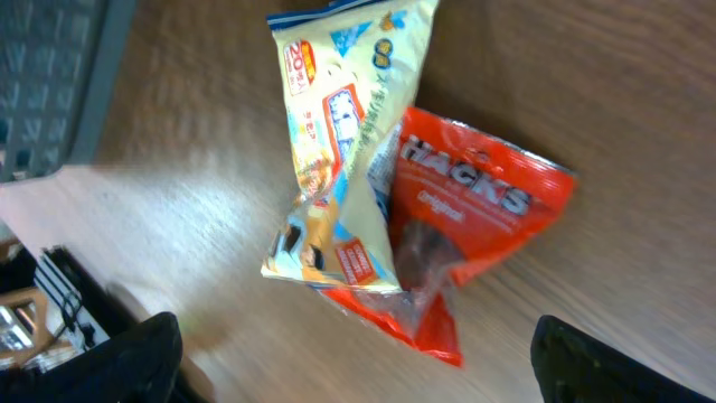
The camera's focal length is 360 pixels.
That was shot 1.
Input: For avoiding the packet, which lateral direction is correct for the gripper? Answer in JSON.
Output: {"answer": "left"}
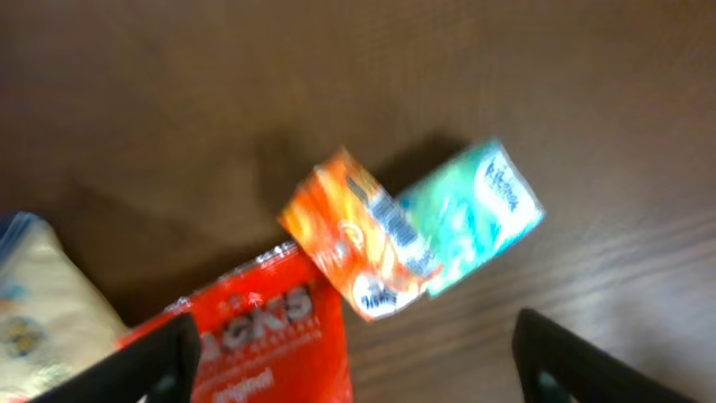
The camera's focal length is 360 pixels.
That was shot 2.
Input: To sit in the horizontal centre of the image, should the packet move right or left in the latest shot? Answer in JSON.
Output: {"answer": "left"}
